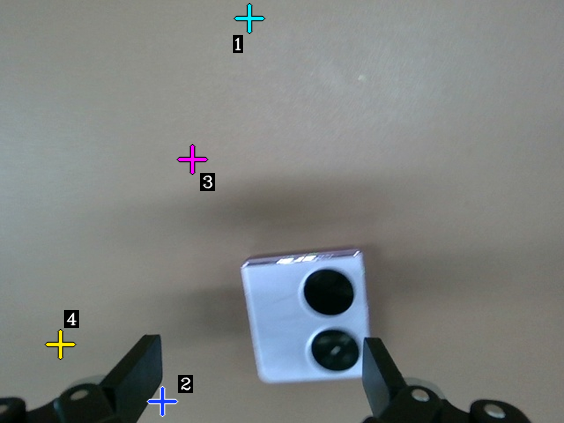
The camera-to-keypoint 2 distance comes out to 24.9 centimetres.
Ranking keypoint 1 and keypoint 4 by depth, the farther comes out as keypoint 4.
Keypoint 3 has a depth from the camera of 21.2 centimetres.
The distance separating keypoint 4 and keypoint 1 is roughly 25.6 centimetres.
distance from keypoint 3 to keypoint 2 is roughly 17.8 centimetres
